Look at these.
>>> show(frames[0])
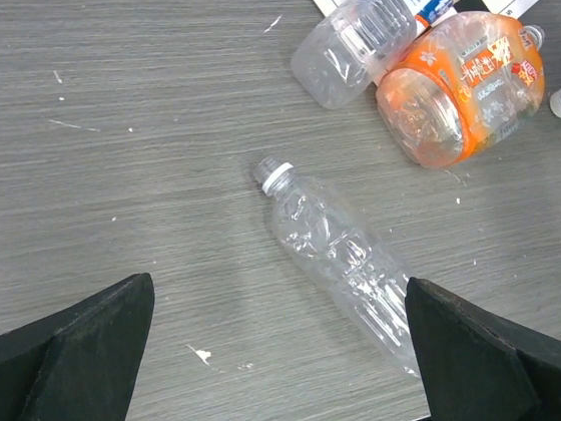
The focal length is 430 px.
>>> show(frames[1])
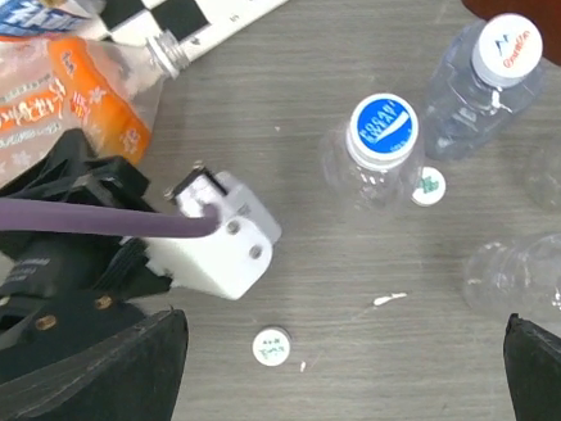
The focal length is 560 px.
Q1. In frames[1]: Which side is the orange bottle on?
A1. left

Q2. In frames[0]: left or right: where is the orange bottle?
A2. right

